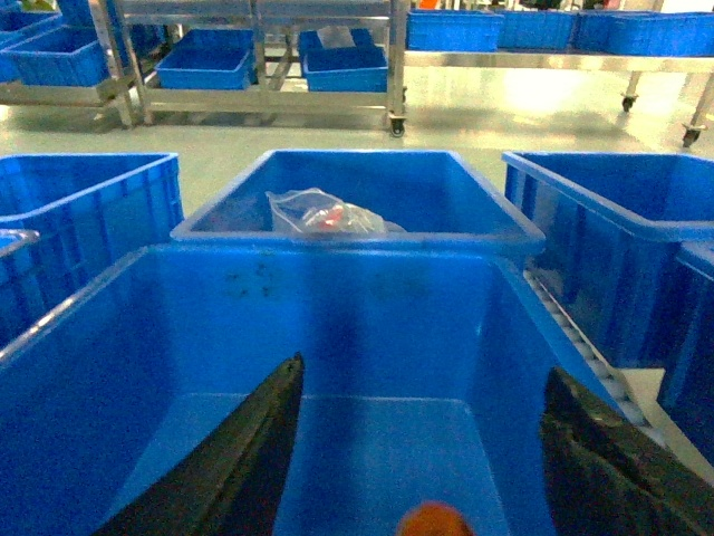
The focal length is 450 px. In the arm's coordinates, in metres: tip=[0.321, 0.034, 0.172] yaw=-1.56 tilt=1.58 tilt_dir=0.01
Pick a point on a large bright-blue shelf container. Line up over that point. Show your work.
Large bright-blue shelf container: pixel (687, 384)
Going straight down, the gripper lands: below the image
Error right in the image ≈ 0.287 m
Error up in the image ≈ 0.241 m
Image right, in the arm's axes = (cos(yaw), sin(yaw)) = (cos(-1.56), sin(-1.56)) = (0.011, -1.000)
Image up, in the arm's axes = (-sin(yaw), cos(yaw)) = (1.000, 0.011)
Move = error right × image right + error up × image up = 0.287 × (0.011, -1.000) + 0.241 × (1.000, 0.011) = (0.244, -0.284) m
Goal = tip + move = (0.321, 0.034) + (0.244, -0.284) = (0.565, -0.250) m
Length of the move = √(0.244² + (-0.284)²) = 0.374 m
Lined up already (within 0.02 m)? 0.374 ≥ 0.02, so no
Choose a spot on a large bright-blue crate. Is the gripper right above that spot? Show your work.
Large bright-blue crate: pixel (190, 306)
Going straight down, the gripper lands: below the image
Error right in the image ≈ -0.173 m
Error up in the image ≈ 0.262 m
Image right, in the arm's axes = (cos(yaw), sin(yaw)) = (cos(-1.56), sin(-1.56)) = (0.011, -1.000)
Image up, in the arm's axes = (-sin(yaw), cos(yaw)) = (1.000, 0.011)
Move = error right × image right + error up × image up = -0.173 × (0.011, -1.000) + 0.262 × (1.000, 0.011) = (0.260, 0.176) m
Goal = tip + move = (0.321, 0.034) + (0.260, 0.176) = (0.581, 0.210) m
Length of the move = √(0.260² + 0.176²) = 0.314 m
Lined up (within 0.02 m)? 0.314 ≥ 0.02, so no
